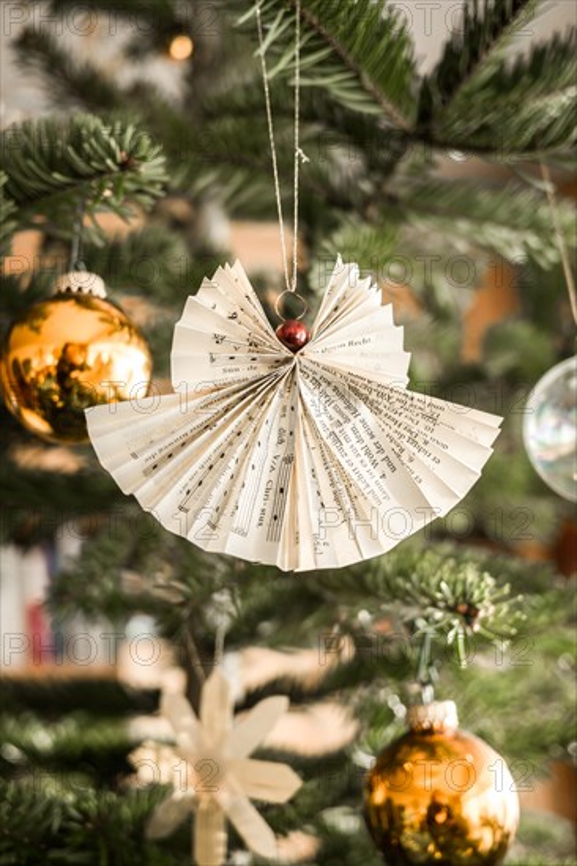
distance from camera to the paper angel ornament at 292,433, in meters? About 0.516 metres
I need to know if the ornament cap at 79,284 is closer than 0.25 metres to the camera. No
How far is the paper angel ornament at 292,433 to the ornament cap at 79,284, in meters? About 0.121 metres
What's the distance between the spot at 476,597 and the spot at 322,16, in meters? About 0.222 metres
